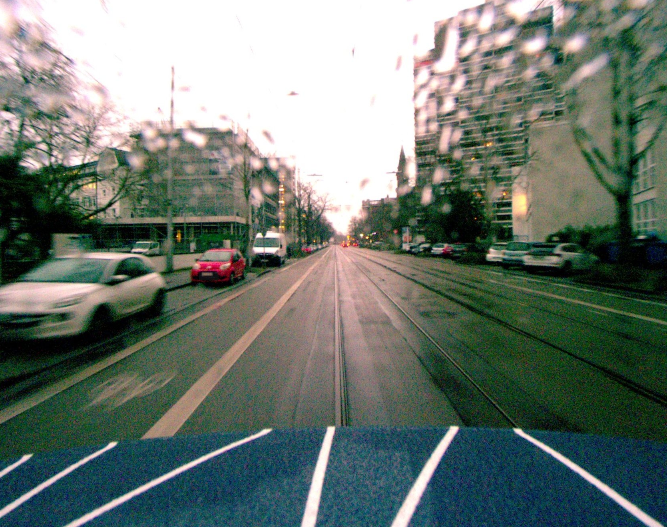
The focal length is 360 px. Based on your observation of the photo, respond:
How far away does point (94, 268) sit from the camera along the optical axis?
6.95 metres

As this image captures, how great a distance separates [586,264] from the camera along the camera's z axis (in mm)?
16791

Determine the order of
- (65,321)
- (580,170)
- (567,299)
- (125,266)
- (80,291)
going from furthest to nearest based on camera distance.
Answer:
(580,170) → (567,299) → (125,266) → (80,291) → (65,321)

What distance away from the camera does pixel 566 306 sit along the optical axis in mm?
9556

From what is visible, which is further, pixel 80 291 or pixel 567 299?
pixel 567 299

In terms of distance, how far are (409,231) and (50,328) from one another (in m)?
53.9

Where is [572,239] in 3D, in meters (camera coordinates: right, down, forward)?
(17.19, -1.77, 26.28)

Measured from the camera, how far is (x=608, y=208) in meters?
30.7

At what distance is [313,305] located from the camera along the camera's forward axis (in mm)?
9993

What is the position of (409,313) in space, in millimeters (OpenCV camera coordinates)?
(1768, 1148, 8616)

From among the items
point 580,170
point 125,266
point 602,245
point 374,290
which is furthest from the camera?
point 580,170

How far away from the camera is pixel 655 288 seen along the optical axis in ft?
40.0

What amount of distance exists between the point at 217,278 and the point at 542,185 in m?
30.9

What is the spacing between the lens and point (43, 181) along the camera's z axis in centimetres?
1595

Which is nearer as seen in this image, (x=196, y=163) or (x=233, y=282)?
(x=233, y=282)

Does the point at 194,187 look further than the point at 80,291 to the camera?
Yes

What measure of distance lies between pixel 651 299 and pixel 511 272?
9167 mm

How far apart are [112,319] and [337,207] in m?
57.1

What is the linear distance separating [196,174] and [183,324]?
58191mm

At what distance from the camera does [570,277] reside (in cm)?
1660

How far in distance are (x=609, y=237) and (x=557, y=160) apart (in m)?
10.0

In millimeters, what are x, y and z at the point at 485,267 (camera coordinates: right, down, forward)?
(9673, 217, 23345)

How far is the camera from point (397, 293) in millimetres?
11703
